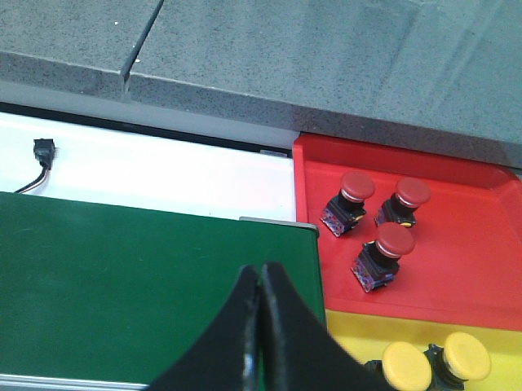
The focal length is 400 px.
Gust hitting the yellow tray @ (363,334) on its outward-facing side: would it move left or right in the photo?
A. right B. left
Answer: B
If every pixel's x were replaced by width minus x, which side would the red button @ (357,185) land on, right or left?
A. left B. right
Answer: A
